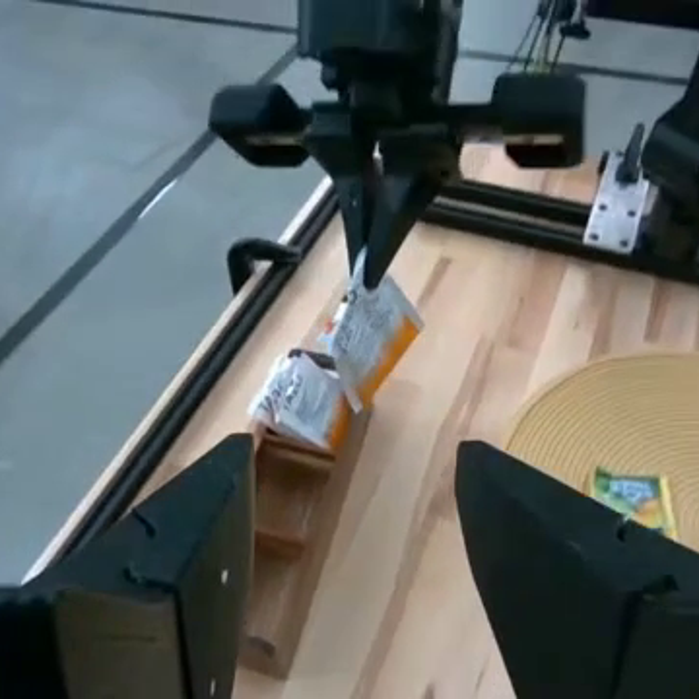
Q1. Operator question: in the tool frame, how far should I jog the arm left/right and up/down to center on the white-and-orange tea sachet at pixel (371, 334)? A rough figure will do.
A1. right: 3 cm, down: 7 cm

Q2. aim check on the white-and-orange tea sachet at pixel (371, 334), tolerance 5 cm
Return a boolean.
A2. false

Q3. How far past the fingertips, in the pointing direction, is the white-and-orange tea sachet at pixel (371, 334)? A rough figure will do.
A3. 28 cm

